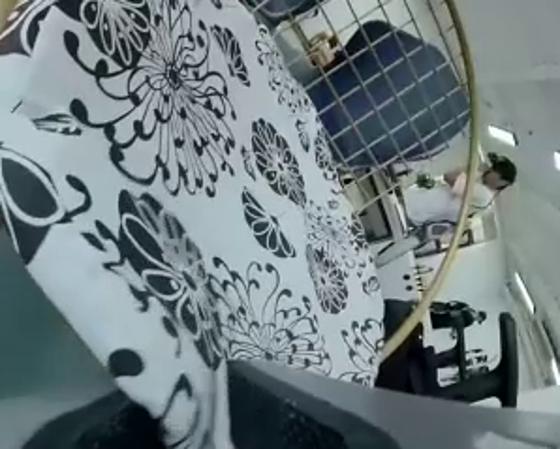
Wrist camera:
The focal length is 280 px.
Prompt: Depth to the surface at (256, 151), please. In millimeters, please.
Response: 249 mm

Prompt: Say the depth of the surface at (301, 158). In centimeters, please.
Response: 33.3 cm

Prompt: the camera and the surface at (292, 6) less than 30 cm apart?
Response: No

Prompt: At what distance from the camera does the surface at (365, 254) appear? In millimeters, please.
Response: 364 mm

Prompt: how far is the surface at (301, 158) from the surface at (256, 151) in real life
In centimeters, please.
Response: 9.7 cm

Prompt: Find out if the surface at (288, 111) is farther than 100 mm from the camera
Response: Yes

